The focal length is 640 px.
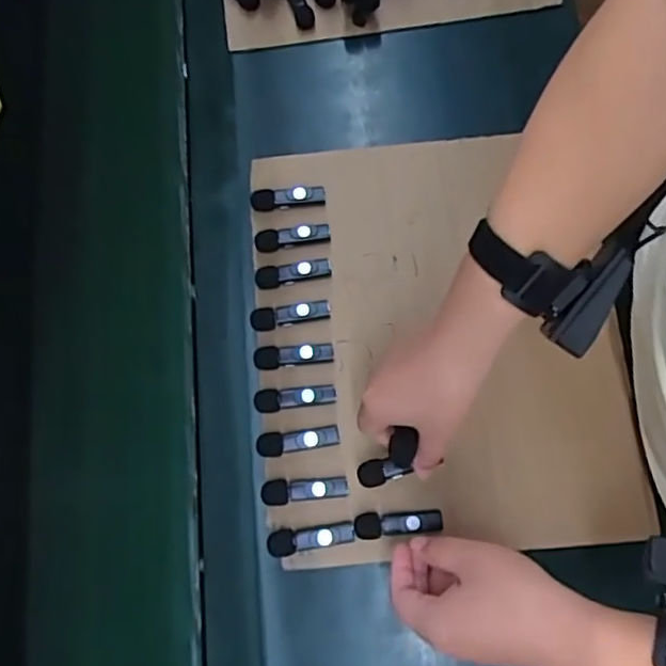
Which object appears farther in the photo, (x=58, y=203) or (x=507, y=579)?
(x=58, y=203)

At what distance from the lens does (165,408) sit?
0.61 m

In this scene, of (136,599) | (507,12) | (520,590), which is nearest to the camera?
(520,590)

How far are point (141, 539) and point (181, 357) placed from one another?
168mm

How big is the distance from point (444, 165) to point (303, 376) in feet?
0.73

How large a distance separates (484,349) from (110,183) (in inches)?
16.18

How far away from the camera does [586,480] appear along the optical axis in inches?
21.70

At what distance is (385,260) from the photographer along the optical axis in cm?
55.6

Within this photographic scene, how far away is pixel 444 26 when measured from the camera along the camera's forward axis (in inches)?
25.77

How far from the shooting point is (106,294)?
0.59 m

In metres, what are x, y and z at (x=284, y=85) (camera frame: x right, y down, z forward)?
(-0.050, -0.253, 0.651)

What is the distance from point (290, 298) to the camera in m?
0.54

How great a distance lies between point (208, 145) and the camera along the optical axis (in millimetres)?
650

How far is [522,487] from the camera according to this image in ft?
1.83

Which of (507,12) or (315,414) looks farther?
(507,12)

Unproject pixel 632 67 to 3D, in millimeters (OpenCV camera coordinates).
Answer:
(143, -127, 302)

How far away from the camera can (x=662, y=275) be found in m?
0.43

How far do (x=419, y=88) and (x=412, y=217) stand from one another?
169mm

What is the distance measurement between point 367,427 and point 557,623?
0.558 ft

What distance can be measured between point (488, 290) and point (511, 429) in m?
0.22

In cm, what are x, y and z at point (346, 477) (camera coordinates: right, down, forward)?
(1.1, 11.3, 50.9)

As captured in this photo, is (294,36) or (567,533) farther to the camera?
(294,36)

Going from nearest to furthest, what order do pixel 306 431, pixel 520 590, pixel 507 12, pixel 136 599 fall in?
1. pixel 520 590
2. pixel 306 431
3. pixel 136 599
4. pixel 507 12
